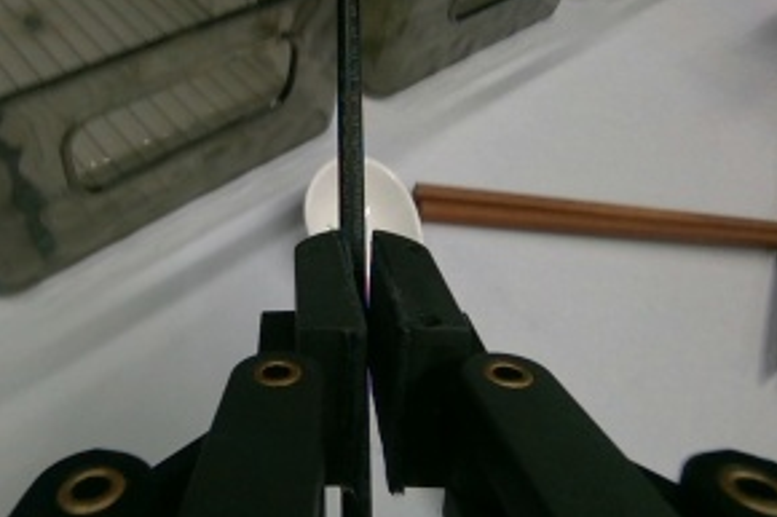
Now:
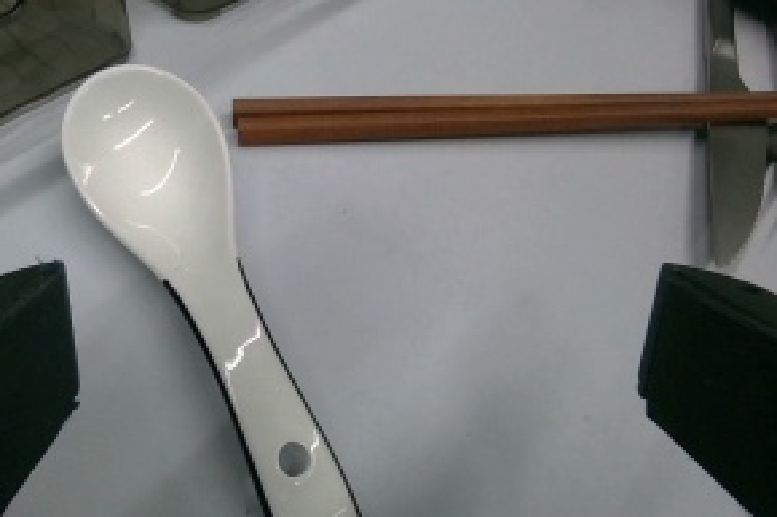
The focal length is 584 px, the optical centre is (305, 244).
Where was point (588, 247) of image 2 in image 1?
[683, 343]
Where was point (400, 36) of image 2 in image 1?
[540, 132]
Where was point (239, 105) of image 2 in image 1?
[423, 190]
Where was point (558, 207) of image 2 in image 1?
[662, 306]
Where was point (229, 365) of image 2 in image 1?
hidden
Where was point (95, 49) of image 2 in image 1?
[309, 125]
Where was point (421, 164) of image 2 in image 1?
[557, 255]
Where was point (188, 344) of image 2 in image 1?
hidden
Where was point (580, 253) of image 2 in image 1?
[676, 347]
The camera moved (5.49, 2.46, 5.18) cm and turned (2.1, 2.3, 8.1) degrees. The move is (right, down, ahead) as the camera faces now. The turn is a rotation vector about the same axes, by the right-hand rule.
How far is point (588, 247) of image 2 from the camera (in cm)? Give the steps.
Match in image 1: (683, 343)
Lens distortion: small
With the camera's turn undone = (683, 343) rotated by (-2.1, -2.3, -8.1) degrees = (664, 311)
Disparity in x = 664 - 588 = 76 px
Pixels from centre = 664 - 305 = 359 px
Depth = (focal length * move right - pixels from centre * move ahead) / disparity = (584 * 5.49 - 359 * 5.18) / 76 = (3206.16 - 1859.62) / 76 = 1346.54 / 76 = 17.7 cm
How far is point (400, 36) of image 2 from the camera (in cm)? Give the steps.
Match in image 1: (540, 132)
Lens distortion: small
With the camera's turn undone = (540, 132) rotated by (-2.1, -2.3, -8.1) degrees = (496, 126)
Disparity in x = 496 - 400 = 96 px
Pixels from centre = 496 - 305 = 191 px
Depth = (focal length * move right - pixels from centre * move ahead) / disparity = (584 * 5.49 - 191 * 5.18) / 96 = (3206.16 - 989.38) / 96 = 2216.78 / 96 = 23.1 cm
